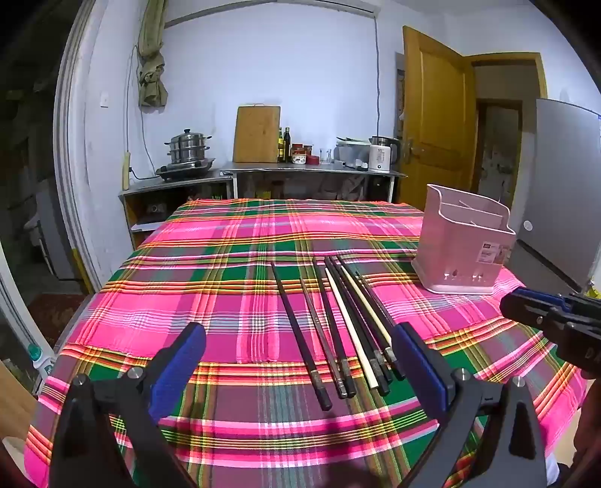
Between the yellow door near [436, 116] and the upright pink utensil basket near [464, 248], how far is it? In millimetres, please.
1655 mm
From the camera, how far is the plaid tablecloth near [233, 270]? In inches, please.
12.9 in
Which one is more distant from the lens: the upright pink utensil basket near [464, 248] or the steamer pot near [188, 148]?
the steamer pot
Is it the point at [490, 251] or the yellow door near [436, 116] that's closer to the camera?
the point at [490, 251]
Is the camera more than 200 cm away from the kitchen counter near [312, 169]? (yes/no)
no
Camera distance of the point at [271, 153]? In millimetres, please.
1506 mm
